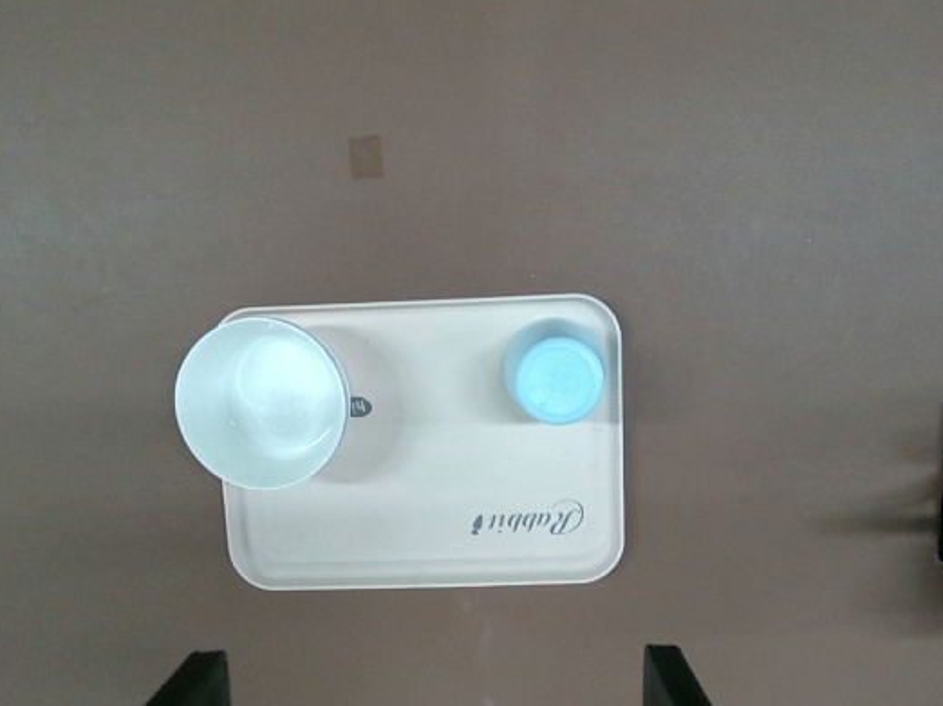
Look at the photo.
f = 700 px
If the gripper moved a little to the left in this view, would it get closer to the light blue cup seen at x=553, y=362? no
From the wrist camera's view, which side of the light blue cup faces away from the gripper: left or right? right
